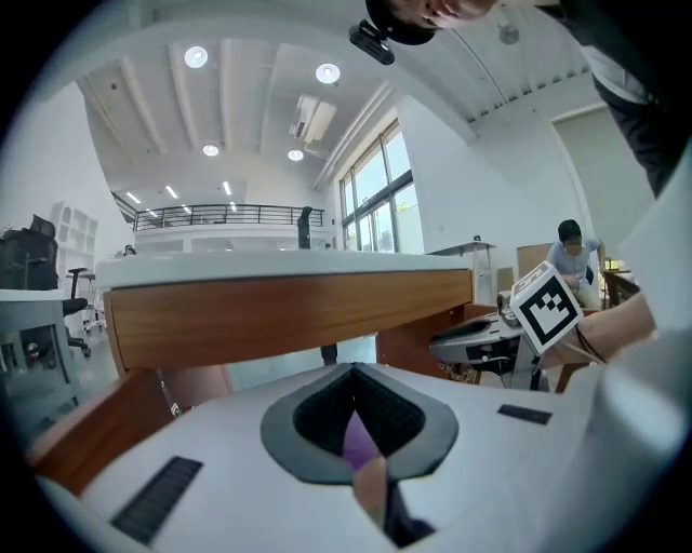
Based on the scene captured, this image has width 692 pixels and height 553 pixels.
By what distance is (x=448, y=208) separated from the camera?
219.9 cm

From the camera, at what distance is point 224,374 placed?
36.0 cm

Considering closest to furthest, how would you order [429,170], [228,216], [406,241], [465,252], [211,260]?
[211,260] → [465,252] → [429,170] → [406,241] → [228,216]

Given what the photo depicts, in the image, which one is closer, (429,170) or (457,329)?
(457,329)

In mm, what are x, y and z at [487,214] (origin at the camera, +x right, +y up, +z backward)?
(1851, 893, -1702)

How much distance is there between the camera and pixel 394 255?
0.687 ft

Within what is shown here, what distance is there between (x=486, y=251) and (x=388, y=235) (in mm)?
2400

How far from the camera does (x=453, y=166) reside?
1.959 meters

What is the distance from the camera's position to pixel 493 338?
0.141m

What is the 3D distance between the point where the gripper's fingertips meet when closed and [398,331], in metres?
0.505

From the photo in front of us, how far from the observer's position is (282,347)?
0.461 feet

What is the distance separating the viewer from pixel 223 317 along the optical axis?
11.6 centimetres

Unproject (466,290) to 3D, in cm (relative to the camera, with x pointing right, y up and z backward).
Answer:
(26.0, -2.0, -31.4)

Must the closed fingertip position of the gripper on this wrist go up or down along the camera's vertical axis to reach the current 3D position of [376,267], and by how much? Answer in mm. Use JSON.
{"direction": "up", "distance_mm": 70}

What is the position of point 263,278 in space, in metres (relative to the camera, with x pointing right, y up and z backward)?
(-0.075, 0.003, -0.134)

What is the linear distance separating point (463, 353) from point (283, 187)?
7354 millimetres

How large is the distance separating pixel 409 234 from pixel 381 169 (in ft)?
6.870

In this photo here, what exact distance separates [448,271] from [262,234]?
621.7 cm

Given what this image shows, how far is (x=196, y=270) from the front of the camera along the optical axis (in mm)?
106

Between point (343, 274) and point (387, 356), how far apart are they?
57.1cm

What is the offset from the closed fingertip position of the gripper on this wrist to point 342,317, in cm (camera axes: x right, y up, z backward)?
(-1.4, 1.5, -6.1)

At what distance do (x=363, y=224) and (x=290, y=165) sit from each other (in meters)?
4.278

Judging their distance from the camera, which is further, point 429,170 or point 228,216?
point 228,216

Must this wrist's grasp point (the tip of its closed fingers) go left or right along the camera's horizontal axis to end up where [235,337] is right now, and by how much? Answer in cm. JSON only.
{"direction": "left", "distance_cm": 10.5}

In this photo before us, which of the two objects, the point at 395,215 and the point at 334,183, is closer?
the point at 395,215

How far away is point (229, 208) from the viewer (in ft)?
16.576

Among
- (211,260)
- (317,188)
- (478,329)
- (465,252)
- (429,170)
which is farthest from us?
(317,188)
